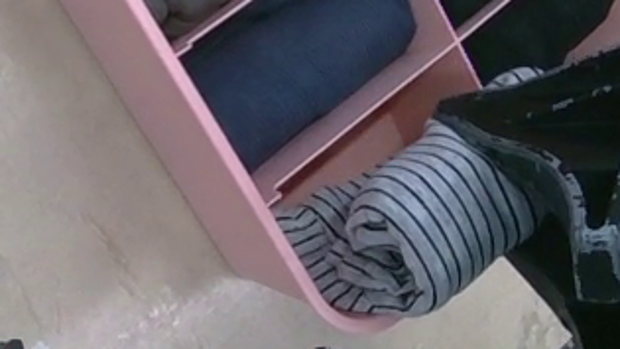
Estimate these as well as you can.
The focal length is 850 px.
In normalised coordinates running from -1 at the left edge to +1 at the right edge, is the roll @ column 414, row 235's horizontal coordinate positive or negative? positive
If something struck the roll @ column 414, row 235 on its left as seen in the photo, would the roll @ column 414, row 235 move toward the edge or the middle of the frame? the edge
